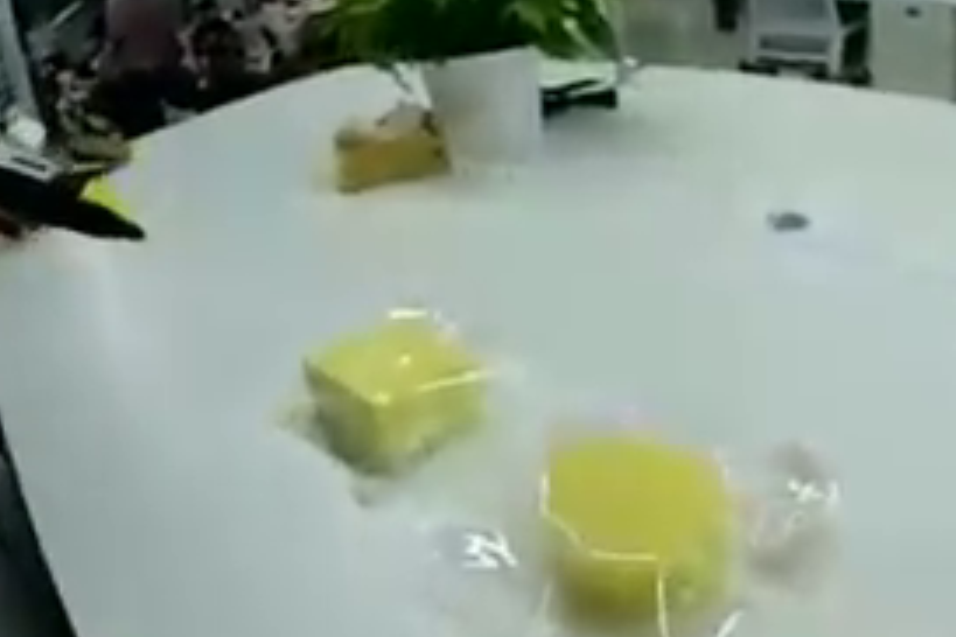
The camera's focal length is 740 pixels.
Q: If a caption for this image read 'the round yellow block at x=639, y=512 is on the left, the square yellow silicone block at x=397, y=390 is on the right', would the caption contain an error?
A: yes
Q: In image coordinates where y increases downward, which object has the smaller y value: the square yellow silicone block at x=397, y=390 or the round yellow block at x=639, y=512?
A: the square yellow silicone block
